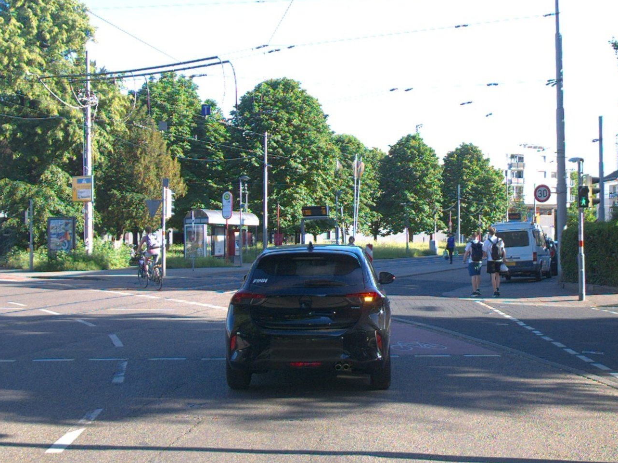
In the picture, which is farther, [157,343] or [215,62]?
[215,62]

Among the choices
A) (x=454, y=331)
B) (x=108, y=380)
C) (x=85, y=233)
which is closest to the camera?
(x=108, y=380)

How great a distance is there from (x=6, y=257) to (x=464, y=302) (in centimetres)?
3466

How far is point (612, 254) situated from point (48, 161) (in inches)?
1301

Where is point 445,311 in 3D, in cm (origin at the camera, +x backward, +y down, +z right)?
(-1621, 161, 288)

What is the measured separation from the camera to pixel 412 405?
7148 mm

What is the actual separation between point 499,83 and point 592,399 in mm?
19145

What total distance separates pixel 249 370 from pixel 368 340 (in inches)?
45.9

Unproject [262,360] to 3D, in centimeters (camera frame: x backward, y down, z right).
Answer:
(-749, 118, -44)

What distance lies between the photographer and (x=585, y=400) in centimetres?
721

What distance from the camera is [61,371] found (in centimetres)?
918

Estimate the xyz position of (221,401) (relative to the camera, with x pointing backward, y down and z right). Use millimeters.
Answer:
(-7392, 1526, -822)

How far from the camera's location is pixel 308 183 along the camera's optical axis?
204ft

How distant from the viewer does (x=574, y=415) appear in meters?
6.71

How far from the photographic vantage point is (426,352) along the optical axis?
34.3ft

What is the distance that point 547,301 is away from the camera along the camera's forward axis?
19793mm

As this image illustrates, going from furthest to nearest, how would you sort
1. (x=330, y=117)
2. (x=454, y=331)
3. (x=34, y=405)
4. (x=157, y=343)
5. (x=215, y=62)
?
(x=330, y=117)
(x=215, y=62)
(x=454, y=331)
(x=157, y=343)
(x=34, y=405)

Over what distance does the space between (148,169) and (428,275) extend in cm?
2155

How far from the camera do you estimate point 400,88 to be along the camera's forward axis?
23.6 m

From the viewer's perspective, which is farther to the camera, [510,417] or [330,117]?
[330,117]

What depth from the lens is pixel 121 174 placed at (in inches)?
1908

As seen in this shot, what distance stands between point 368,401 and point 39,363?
4.57 m
